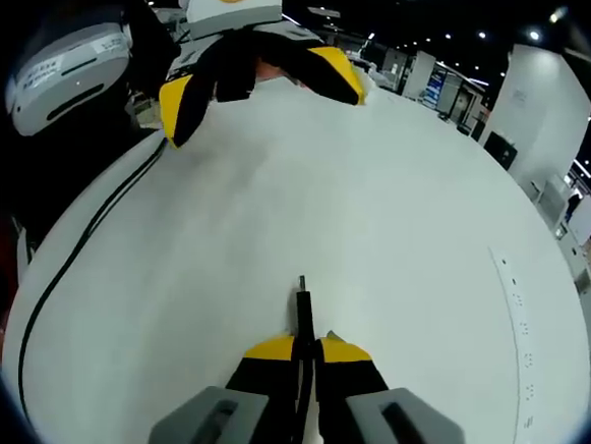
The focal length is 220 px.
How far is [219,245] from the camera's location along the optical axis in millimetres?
161

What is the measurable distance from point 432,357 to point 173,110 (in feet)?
0.739

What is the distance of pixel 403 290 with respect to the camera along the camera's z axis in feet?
0.499

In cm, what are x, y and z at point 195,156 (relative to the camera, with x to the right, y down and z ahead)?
(-13.1, -8.7, 25.1)

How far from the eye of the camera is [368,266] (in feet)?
0.545

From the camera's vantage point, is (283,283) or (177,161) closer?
(283,283)

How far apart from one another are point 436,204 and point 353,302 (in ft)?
0.694

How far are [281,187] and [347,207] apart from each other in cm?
7.1

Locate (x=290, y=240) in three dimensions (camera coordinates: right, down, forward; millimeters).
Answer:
(-4, 15, 174)

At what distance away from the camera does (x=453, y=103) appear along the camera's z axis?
529.5 cm

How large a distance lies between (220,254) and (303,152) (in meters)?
0.192

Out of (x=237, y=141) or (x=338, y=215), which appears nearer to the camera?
(x=338, y=215)

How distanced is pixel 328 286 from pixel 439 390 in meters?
0.123

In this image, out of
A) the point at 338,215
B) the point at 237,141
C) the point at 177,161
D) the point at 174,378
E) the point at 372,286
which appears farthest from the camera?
the point at 237,141

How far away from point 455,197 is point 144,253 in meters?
0.418

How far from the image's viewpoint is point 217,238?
16.6cm

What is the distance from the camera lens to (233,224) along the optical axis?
7.04 inches

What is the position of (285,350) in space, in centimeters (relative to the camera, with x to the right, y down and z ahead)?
(-0.5, 5.7, 8.3)

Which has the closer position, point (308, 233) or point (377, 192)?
point (308, 233)

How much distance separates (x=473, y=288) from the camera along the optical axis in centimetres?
15.8

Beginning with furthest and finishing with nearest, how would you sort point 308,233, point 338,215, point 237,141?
point 237,141 > point 338,215 > point 308,233

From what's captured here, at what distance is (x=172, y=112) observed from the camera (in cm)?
8.2

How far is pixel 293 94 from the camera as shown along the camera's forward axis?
1.863ft
